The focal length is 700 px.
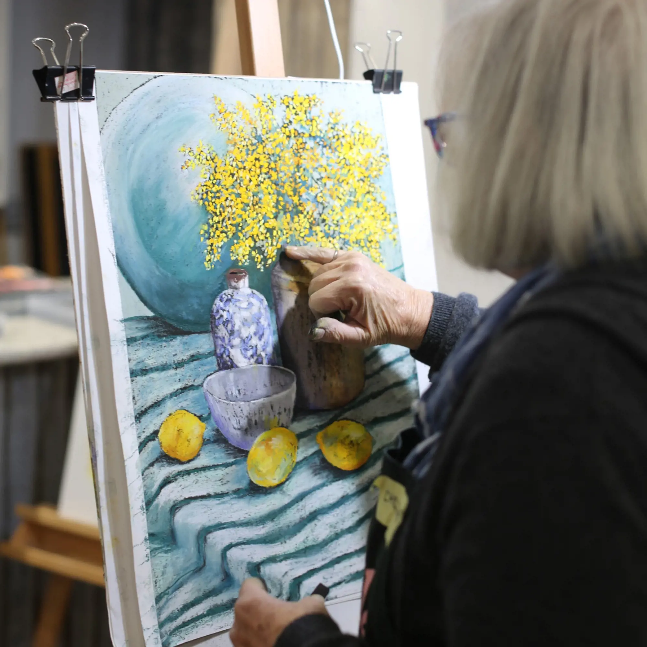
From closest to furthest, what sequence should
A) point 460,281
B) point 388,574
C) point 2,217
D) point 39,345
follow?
point 388,574
point 460,281
point 39,345
point 2,217

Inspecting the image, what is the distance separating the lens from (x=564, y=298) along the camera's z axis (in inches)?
19.7

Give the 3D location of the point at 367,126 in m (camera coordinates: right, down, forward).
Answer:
(0.07, -0.31, 1.10)

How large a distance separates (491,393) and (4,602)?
2.00m

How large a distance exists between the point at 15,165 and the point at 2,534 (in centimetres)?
249

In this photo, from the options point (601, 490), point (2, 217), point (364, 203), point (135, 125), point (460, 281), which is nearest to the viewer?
point (601, 490)

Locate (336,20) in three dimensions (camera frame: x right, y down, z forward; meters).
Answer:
(0.05, -1.09, 2.51)

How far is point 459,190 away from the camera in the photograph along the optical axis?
23.7 inches

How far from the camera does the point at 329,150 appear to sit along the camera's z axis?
107cm

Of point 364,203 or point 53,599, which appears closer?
point 364,203

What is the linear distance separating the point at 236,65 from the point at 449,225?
800 millimetres

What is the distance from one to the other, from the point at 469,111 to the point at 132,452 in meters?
0.59

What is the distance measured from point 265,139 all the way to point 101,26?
371 centimetres

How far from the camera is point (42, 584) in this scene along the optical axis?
82.2 inches

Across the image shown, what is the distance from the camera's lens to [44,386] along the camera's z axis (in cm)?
216

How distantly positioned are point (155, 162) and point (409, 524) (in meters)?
0.59

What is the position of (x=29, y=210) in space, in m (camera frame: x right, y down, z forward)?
(-1.55, -0.60, 3.69)

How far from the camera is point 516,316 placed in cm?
52

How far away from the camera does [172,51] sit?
3936mm

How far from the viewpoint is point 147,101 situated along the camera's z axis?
0.93m

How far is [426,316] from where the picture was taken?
1060mm

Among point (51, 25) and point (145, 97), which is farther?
point (51, 25)
